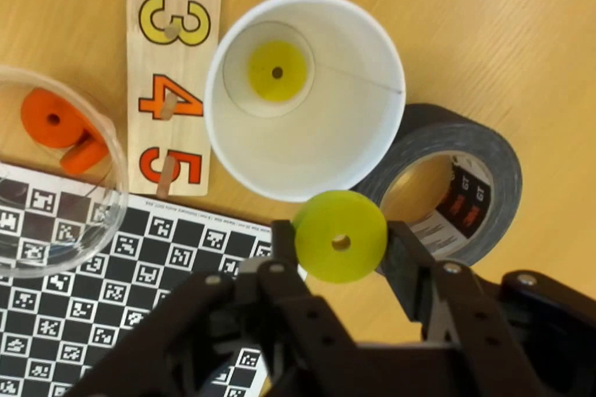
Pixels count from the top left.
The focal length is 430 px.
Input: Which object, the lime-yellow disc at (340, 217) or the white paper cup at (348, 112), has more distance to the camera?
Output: The white paper cup.
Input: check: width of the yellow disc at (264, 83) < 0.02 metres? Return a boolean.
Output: False
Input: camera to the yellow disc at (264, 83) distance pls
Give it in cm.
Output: 27.6 centimetres.
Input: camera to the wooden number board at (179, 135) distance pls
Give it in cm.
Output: 27.8 centimetres.
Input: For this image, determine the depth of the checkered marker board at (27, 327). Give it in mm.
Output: 317 millimetres.
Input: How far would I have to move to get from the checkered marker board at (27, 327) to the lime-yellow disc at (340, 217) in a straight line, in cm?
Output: 27.0 centimetres.
